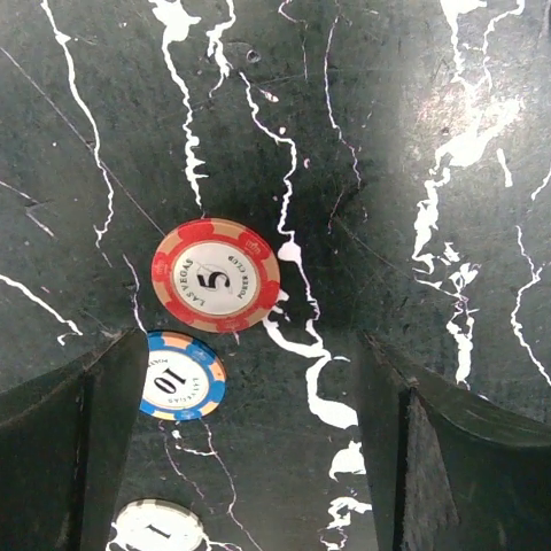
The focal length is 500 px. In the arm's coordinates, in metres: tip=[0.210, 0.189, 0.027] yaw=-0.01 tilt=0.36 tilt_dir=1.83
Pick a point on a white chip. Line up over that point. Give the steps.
White chip: at (157, 527)
Where the gripper would land: (250, 315)
Gap right in the image ≈ -0.046 m
Gap up in the image ≈ -0.120 m
Image right, in the arm's axes = (cos(yaw), sin(yaw)) = (cos(-0.01), sin(-0.01)) = (1.000, -0.010)
Image up, in the arm's axes = (-sin(yaw), cos(yaw)) = (0.010, 1.000)
Move = gap right × image right + gap up × image up = -0.046 × (1.000, -0.010) + (-0.120) × (0.010, 1.000) = (-0.047, -0.120) m
New position = tip + move = (0.210, 0.189) + (-0.047, -0.120) = (0.163, 0.069) m
Length of the move = √((-0.047)² + (-0.120)²) = 0.129 m
Lined up already (within 0.02 m)? 0.129 ≥ 0.02, so no
